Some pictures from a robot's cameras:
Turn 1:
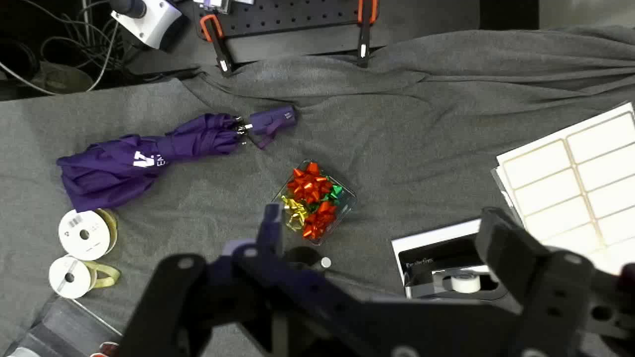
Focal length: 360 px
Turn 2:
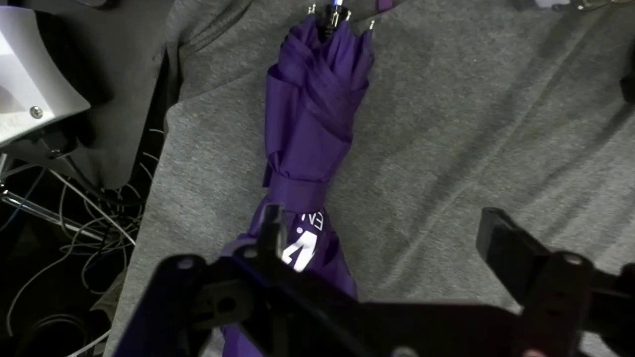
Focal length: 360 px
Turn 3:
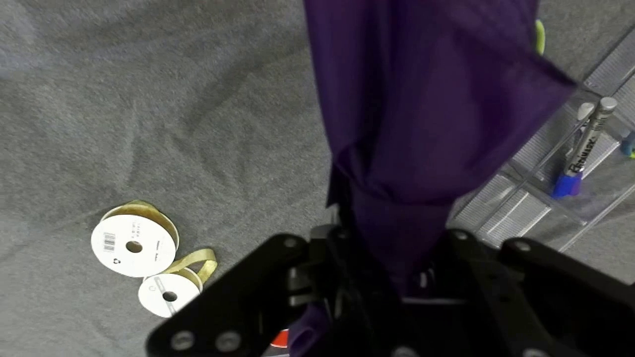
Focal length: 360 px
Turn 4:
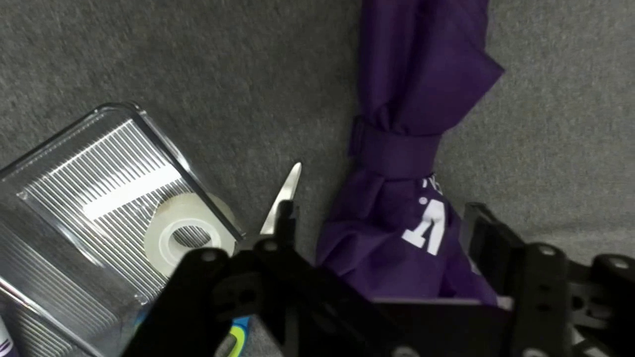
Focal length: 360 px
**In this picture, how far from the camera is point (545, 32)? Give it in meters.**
Somewhere near 0.24 meters.

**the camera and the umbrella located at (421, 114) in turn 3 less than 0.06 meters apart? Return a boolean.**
False

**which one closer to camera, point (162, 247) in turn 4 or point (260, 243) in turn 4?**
I'd say point (260, 243) in turn 4.

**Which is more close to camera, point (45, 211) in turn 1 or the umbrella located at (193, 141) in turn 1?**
Pretty sure it's the umbrella located at (193, 141) in turn 1.

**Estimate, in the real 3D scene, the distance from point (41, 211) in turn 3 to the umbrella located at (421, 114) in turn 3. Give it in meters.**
Estimated: 0.50 meters.

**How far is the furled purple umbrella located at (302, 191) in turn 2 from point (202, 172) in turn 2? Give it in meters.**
approx 0.11 meters

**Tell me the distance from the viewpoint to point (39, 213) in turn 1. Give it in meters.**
0.70 meters.

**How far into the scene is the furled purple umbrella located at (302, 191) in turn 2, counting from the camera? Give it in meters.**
Estimated at 0.25 meters.

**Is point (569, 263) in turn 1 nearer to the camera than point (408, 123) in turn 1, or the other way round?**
Pretty sure it's point (569, 263) in turn 1.

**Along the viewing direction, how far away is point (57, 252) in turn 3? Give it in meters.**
Roughly 0.48 meters from the viewpoint.

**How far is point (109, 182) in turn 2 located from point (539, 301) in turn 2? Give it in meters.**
I'd say 0.32 meters.

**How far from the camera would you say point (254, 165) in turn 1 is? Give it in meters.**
Close to 0.64 meters.

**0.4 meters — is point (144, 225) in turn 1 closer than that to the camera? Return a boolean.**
False

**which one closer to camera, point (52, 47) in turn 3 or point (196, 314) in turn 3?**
Looks like point (196, 314) in turn 3.

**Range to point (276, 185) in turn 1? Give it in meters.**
I'd say 0.65 meters.

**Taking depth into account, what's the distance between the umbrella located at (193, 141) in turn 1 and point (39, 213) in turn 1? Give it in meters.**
It's about 0.38 meters.

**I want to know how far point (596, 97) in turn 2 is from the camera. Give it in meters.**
It's roughly 0.30 meters from the lens.

